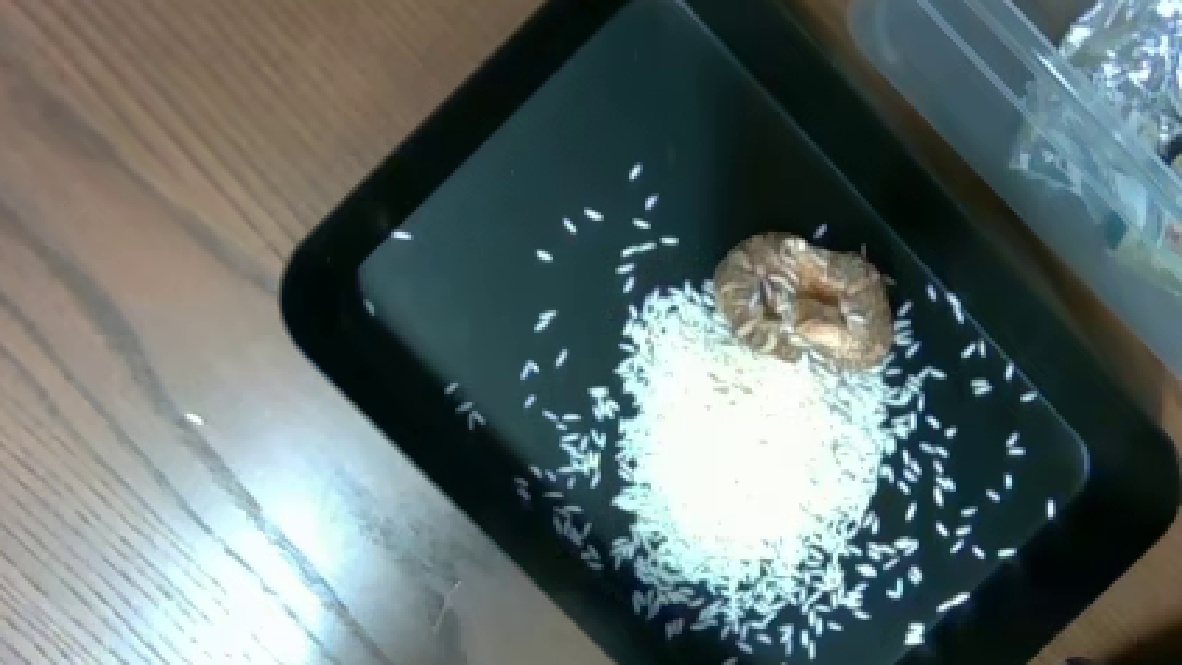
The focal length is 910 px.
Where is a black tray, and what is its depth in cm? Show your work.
Location: (666, 93)
Opposite edges: (459, 89), (1022, 660)
Apparent size = √((1022 - 459)² + (660 - 89)²) = 802 px
True size ≈ 27.9 cm
Distance from the camera = focal length × true size / apparent size = 910 × 27.9 / 802 = 31.7 cm
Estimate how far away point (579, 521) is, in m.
0.337
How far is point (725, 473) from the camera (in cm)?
33.5
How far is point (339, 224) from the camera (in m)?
0.298
